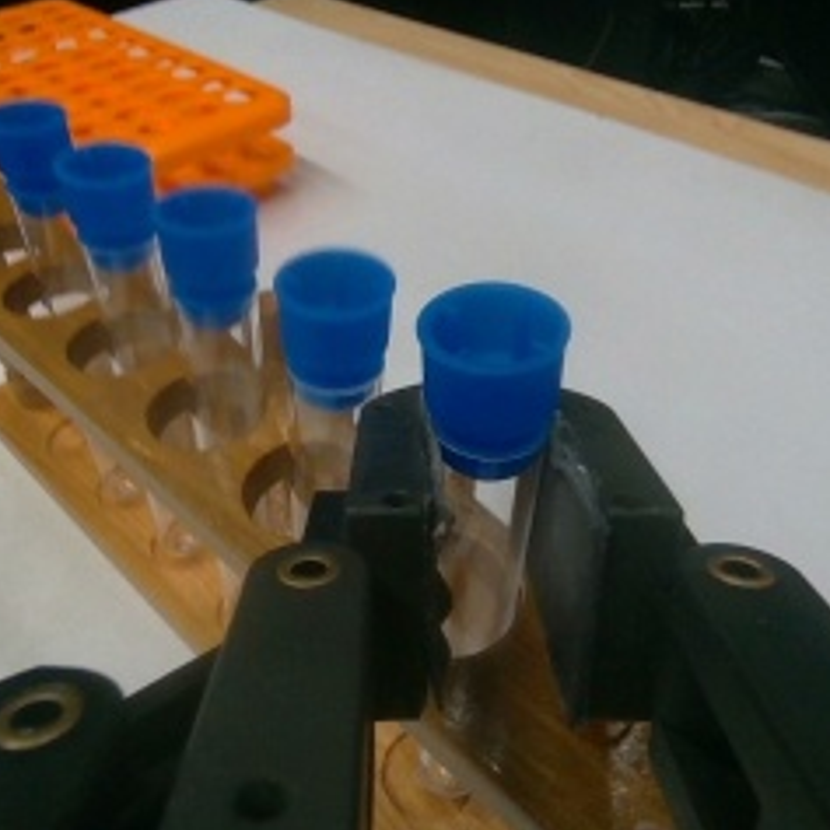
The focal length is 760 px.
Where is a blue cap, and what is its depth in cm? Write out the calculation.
Position in the image: (492, 327)
Edges: (493, 285), (493, 478)
Size in the image = 478 - 285 = 193 px
Real size ~ 1.9 cm
Distance from the camera = focal length * real size / size in the image = 760 * 1.9 / 193 = 7.5 cm
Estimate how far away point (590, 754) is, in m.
0.081
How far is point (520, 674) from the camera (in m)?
0.087
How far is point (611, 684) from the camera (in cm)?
7.8
